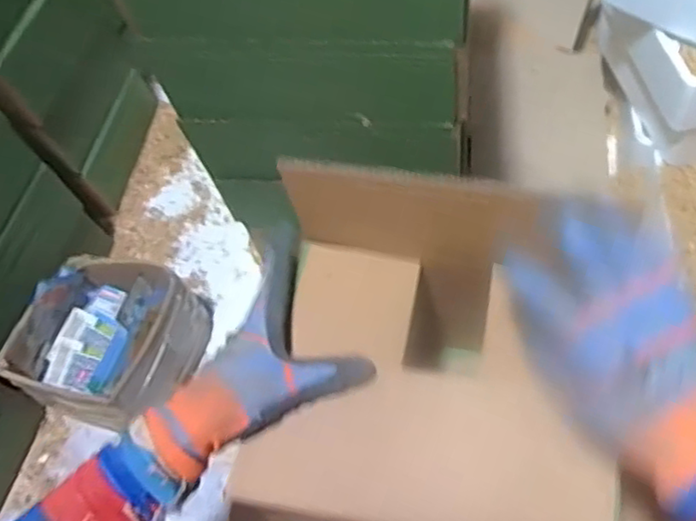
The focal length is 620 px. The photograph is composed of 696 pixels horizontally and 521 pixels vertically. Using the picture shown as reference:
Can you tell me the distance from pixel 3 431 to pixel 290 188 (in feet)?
1.339

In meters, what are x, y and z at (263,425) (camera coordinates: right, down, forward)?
(-0.050, 0.103, 0.420)

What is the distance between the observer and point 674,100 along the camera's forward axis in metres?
0.583

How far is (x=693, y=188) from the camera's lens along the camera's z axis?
0.653 metres

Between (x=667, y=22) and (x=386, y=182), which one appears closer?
(x=386, y=182)

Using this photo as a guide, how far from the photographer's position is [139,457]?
399mm

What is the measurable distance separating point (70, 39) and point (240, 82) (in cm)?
32.3

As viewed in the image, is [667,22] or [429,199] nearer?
[429,199]

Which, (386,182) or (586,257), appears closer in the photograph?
(586,257)

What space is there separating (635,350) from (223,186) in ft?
1.498

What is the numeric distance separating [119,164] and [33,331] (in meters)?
0.269

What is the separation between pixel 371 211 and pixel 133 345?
304 millimetres

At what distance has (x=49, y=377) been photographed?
0.688 metres

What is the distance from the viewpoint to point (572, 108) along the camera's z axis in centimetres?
78.6

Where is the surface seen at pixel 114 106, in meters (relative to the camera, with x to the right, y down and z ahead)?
(-0.287, -0.199, 0.821)

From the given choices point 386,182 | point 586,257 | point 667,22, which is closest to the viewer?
point 586,257

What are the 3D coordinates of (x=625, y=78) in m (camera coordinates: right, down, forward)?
(0.350, -0.231, 0.720)

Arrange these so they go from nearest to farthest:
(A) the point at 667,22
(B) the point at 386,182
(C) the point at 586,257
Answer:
(C) the point at 586,257, (B) the point at 386,182, (A) the point at 667,22

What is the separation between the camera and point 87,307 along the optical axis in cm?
70.2

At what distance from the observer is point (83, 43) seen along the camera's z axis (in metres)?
0.757

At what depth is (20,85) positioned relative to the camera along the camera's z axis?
69.7 centimetres

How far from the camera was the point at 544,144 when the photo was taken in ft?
2.536

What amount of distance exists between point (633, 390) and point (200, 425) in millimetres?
256
